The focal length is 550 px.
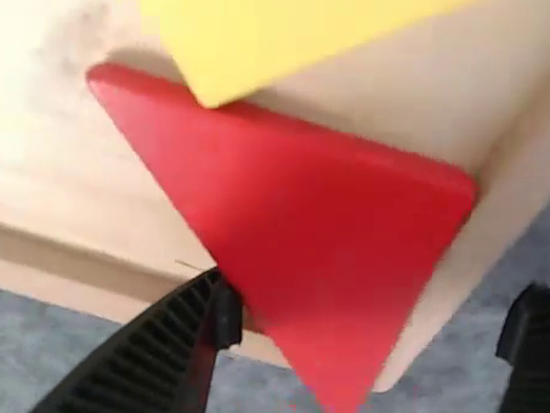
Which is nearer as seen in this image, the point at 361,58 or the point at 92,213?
the point at 361,58

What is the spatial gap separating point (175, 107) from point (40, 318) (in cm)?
8.4

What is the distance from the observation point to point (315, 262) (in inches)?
4.44

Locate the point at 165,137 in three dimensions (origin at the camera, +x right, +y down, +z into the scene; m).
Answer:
(-0.020, -0.012, 0.099)

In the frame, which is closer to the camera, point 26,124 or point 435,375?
point 26,124

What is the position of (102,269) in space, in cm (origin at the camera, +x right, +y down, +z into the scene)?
(-4.1, 1.5, 13.1)

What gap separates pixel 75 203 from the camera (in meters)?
0.122

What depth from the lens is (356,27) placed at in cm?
8.4

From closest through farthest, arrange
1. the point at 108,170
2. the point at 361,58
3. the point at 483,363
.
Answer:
the point at 361,58
the point at 108,170
the point at 483,363

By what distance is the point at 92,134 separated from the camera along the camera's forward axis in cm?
11.0

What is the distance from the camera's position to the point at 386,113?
9.7cm

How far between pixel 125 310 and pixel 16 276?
26mm

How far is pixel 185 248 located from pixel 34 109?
0.043 metres

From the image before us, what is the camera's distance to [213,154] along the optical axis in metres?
0.100

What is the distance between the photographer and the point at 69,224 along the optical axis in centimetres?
12.6

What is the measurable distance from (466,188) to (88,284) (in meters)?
0.085

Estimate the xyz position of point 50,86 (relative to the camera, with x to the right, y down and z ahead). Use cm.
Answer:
(-4.3, -2.3, 10.4)

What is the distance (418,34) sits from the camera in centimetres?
8.8

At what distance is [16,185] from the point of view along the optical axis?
0.121m

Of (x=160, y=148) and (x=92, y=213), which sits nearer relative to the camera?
(x=160, y=148)

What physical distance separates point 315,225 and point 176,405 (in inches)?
1.59

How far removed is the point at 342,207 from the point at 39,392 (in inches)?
4.80

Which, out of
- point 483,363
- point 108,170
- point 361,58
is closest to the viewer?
point 361,58
